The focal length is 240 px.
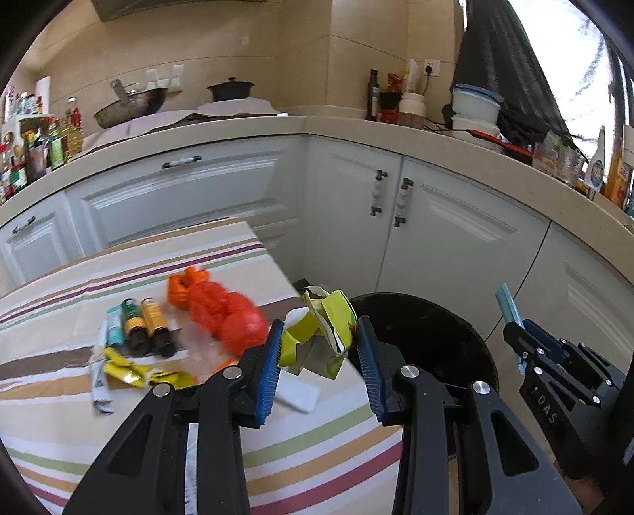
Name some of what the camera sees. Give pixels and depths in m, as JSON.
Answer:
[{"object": "orange bag", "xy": [222, 313], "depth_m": 0.193}, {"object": "crumpled yellow-green wrapper", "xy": [325, 329], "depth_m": 0.106}, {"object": "striped table", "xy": [317, 444], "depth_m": 0.135}]

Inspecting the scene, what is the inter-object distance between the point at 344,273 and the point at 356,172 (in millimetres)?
341

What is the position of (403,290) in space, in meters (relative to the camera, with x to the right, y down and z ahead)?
(0.216, 0.063, 0.602)

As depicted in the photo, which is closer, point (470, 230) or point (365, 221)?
point (470, 230)

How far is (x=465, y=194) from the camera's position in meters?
0.384

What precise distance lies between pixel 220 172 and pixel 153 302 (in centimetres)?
55.8

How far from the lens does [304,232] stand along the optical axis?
0.955 meters

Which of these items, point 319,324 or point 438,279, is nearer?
point 319,324

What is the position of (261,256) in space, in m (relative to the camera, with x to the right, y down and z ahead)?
(-0.080, -0.013, 0.322)

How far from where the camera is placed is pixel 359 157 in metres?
0.587

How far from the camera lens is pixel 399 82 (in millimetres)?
746

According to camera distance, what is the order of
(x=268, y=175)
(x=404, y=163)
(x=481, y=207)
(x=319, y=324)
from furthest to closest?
(x=268, y=175) → (x=404, y=163) → (x=481, y=207) → (x=319, y=324)

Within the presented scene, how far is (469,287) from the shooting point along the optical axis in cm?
43.2

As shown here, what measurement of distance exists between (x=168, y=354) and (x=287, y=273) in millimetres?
860

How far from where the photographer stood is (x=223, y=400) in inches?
2.43

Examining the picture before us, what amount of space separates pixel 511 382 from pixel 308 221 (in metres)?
0.829

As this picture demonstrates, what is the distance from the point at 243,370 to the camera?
0.078m

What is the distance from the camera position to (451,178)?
1.303 feet
